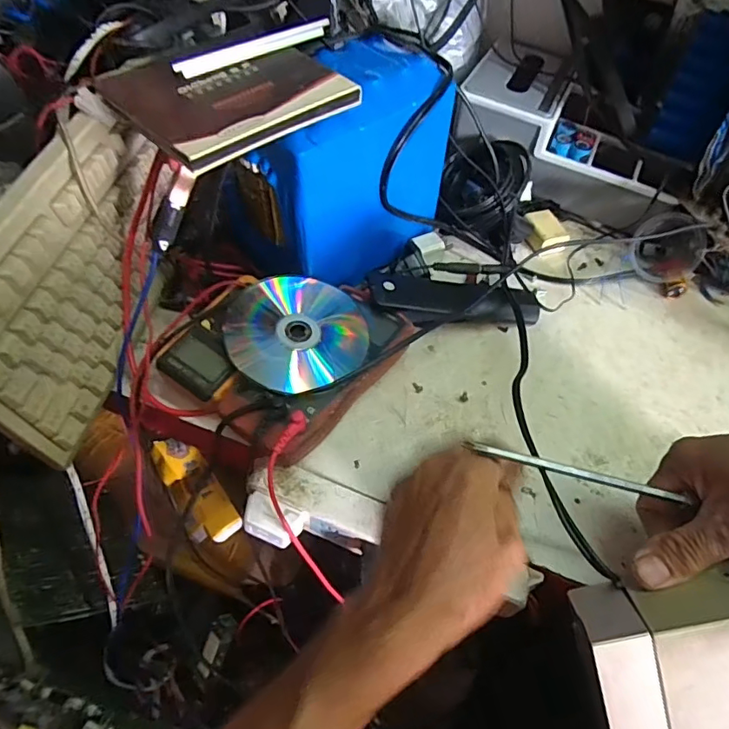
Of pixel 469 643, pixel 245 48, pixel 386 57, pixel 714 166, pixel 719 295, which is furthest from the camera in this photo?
pixel 469 643

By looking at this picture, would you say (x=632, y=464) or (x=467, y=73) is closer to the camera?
(x=632, y=464)

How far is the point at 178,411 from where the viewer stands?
428 mm

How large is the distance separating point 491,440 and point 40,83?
53.8 centimetres

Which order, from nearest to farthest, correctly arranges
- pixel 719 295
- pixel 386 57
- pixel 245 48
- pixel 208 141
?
pixel 208 141, pixel 245 48, pixel 386 57, pixel 719 295

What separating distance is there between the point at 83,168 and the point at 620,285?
497 mm

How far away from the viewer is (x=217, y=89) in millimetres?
371

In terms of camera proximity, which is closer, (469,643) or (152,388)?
(152,388)

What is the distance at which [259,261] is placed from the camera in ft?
1.644

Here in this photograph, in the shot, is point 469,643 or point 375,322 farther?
point 469,643

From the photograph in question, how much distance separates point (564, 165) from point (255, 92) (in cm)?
36.1

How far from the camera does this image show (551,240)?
1.816 feet

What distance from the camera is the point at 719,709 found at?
26.1 cm

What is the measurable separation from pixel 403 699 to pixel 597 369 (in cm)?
58.4

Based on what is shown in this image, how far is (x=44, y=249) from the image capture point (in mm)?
352

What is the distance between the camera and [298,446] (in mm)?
380

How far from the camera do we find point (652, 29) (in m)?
0.573

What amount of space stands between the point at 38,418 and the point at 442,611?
29.3 cm

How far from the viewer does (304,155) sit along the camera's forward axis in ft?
1.227

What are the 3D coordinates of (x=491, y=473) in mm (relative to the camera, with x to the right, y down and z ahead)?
(76, 65, 301)

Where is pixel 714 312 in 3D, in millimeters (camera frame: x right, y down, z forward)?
(368, -54, 528)

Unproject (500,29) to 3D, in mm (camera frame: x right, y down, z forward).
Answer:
(166, -404, 637)

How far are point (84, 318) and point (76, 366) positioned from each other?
3.6cm
